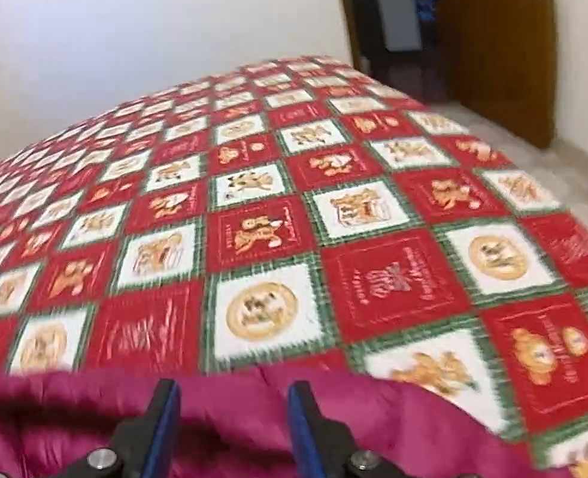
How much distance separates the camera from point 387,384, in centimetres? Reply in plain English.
Depth: 18.1 cm.
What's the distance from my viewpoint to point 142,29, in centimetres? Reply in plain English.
I'd say 156.2 cm.
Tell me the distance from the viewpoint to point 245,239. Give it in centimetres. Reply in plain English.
About 33.6 cm.
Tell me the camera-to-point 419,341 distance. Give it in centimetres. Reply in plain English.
Around 22.5 cm.
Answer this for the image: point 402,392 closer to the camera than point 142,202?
yes
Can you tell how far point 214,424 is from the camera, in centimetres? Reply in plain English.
About 16.9 cm from the camera.
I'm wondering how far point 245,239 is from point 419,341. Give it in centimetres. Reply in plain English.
That's roughly 18.1 cm.
